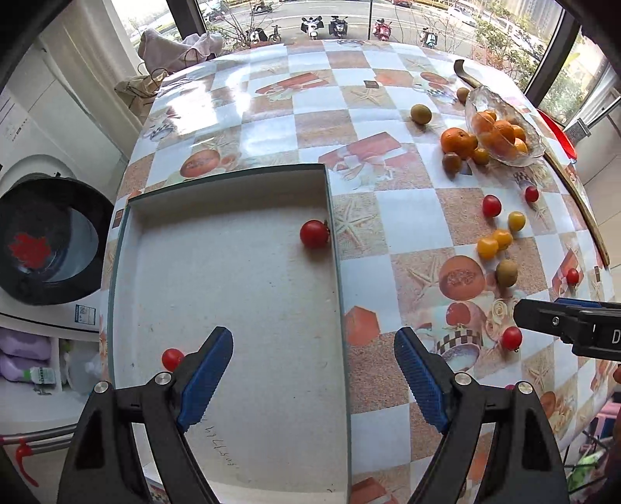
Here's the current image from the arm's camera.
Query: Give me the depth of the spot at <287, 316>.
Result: From the lens, the spot at <287, 316> is about 0.184 meters away.
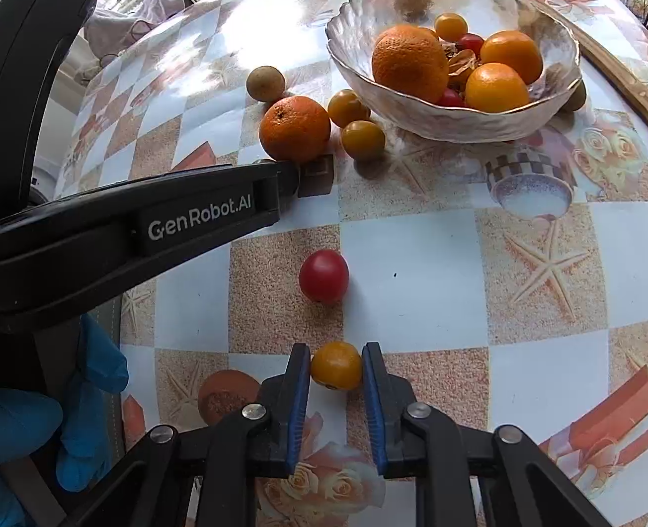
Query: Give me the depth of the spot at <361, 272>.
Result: From the lens, the spot at <361, 272> is about 0.143 meters away.
